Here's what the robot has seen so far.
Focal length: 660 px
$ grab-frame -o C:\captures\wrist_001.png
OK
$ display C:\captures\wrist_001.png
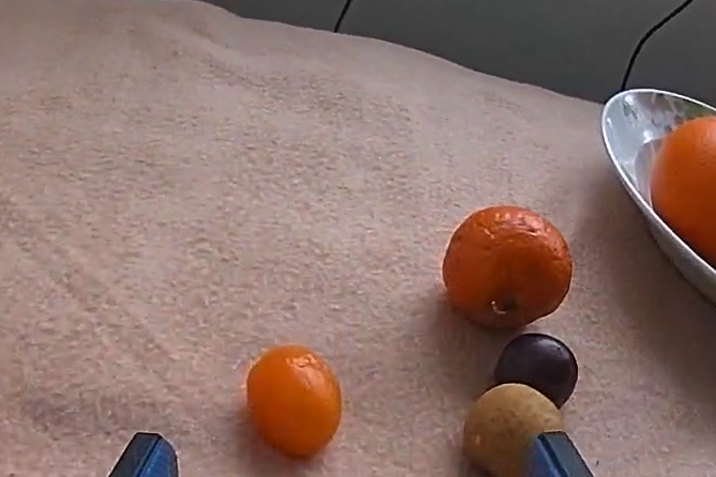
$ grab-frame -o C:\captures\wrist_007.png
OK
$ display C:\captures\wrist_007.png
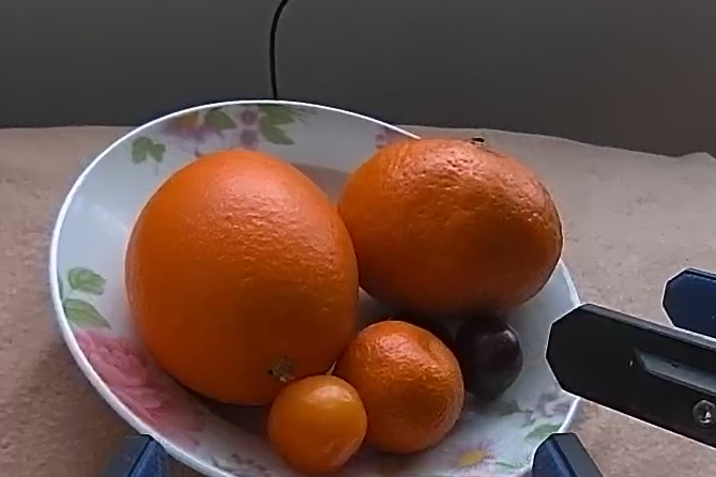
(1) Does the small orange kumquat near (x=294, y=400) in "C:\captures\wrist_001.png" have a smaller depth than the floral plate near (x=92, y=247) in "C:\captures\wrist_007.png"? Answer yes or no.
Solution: Yes
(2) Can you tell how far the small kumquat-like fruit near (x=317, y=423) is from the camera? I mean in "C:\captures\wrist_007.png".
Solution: 5.9 inches
